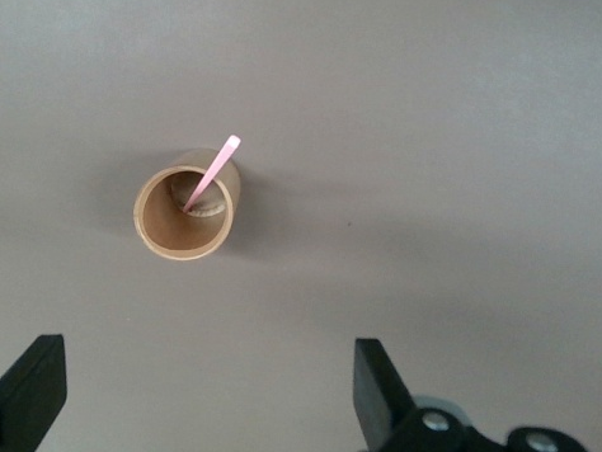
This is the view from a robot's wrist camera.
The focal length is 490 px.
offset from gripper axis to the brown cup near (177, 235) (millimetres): left 51 and down 33
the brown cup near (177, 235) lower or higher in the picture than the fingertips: higher
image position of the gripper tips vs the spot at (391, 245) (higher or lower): lower
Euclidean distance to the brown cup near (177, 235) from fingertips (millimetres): 292
